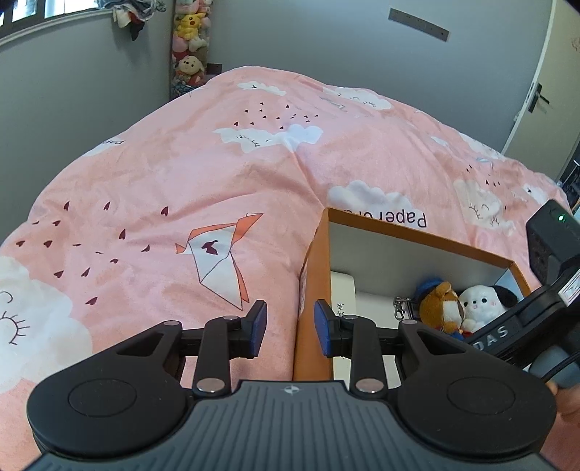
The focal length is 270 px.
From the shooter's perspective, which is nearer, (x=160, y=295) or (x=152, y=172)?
(x=160, y=295)

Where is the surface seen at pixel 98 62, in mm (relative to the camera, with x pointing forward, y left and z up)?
(871, 987, 923)

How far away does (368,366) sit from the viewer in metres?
0.069

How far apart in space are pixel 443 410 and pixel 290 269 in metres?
0.256

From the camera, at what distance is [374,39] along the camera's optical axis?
4.367 ft

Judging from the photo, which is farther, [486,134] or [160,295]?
[486,134]

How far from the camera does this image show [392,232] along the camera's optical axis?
0.277 m

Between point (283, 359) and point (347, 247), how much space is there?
0.139 meters

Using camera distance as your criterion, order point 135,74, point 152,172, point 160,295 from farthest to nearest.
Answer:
point 135,74 → point 152,172 → point 160,295

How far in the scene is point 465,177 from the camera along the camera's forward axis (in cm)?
52.0

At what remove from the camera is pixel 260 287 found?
0.860 ft

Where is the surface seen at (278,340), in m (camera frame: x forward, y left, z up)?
(0.237, 0.012, -0.089)

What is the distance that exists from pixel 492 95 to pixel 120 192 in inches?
86.05

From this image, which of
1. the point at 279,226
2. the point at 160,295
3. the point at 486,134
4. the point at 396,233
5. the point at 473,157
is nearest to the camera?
the point at 160,295

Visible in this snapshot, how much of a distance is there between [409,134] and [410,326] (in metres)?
0.534

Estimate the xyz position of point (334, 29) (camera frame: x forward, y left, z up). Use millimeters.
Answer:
(1345, -280, 1397)

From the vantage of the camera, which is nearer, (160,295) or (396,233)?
(160,295)

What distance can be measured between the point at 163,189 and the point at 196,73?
1.665 metres

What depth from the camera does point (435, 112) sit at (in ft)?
5.113

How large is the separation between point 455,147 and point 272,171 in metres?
0.729

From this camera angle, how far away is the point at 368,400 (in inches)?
2.16

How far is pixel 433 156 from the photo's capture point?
472 millimetres

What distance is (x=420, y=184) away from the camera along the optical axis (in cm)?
42.2
